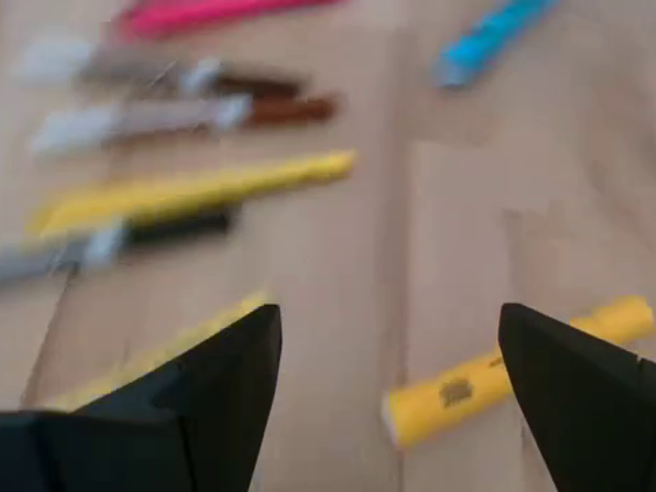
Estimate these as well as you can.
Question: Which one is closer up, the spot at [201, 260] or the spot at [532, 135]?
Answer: spot at [201, 260]

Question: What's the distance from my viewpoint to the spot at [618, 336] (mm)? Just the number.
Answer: 176

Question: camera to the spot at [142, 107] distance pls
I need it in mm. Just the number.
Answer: 223

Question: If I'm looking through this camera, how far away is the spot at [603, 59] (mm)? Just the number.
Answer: 256

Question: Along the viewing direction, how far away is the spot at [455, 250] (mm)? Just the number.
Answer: 197

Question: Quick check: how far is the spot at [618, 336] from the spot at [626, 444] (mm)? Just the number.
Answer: 137

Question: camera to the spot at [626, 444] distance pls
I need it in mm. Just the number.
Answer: 62

